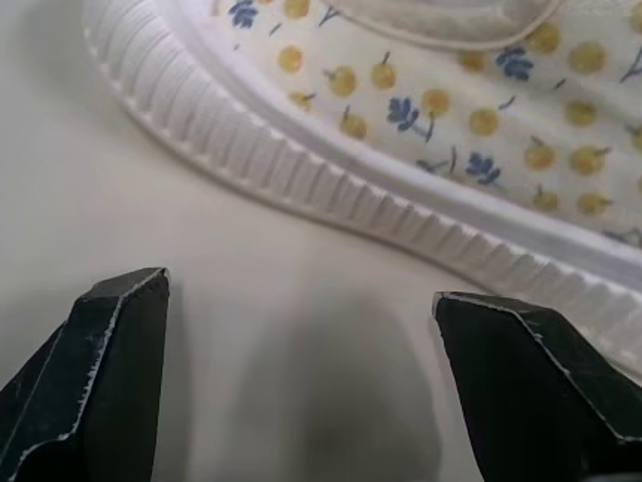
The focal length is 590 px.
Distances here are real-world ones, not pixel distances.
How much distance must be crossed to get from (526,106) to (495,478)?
0.238 feet

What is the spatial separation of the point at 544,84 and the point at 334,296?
0.188 feet

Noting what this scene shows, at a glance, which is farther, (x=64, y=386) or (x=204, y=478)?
(x=204, y=478)

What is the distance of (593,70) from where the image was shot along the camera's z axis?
0.371ft

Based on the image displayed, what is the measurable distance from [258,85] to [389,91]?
27 millimetres

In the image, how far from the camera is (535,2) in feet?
0.364

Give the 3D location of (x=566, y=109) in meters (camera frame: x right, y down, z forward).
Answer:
(0.047, -0.025, 0.120)

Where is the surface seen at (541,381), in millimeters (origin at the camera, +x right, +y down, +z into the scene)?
(27, 17, 73)

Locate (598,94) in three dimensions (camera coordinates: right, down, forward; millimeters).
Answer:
(51, -27, 116)

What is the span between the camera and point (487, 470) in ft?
0.283

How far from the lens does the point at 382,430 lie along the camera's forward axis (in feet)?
0.346

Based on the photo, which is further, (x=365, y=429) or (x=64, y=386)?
(x=365, y=429)

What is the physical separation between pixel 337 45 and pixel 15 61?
0.075 m

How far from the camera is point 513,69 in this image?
12.0 centimetres

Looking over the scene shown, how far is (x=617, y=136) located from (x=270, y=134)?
66 mm

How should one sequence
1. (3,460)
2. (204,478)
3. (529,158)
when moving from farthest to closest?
(529,158) → (204,478) → (3,460)

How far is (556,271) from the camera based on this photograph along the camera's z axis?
0.119 m

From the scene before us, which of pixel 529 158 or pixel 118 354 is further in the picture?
pixel 529 158

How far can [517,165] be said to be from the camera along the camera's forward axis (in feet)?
0.409

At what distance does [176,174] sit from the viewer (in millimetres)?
128

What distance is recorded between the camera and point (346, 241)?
0.423ft

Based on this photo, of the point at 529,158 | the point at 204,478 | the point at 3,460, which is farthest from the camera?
the point at 529,158

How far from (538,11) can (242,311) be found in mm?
77
